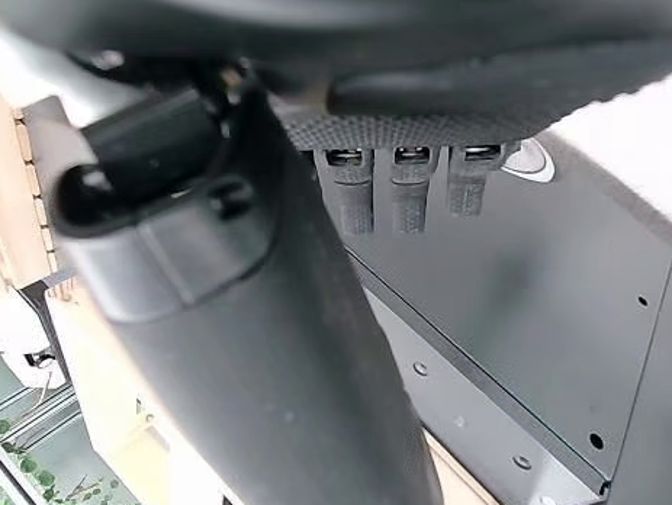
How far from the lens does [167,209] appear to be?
0.05 meters

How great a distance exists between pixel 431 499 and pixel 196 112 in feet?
0.30

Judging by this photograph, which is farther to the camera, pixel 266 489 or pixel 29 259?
pixel 29 259

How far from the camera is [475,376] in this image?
1.102 feet

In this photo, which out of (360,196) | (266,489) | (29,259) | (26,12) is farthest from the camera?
(29,259)

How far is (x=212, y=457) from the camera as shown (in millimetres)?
74

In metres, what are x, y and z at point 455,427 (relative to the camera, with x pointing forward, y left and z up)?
(0.354, -0.100, -0.146)

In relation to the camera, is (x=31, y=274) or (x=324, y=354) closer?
(x=324, y=354)

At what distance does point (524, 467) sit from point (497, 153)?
0.969 ft

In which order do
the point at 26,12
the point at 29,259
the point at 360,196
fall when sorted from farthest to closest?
the point at 29,259, the point at 360,196, the point at 26,12

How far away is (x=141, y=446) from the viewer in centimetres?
64.3

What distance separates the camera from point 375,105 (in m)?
0.07

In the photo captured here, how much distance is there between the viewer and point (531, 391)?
0.34 meters

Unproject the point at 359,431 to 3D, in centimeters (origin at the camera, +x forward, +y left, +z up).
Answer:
(7.7, -0.4, -3.2)

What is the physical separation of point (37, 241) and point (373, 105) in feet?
2.43

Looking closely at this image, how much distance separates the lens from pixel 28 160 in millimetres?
553

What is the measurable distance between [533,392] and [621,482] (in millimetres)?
91

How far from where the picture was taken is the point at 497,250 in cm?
44.6

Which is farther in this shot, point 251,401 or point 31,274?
point 31,274

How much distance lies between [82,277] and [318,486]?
52 millimetres

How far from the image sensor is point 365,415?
7.7cm

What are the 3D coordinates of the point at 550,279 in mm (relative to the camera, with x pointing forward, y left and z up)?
(443, -223, -27)
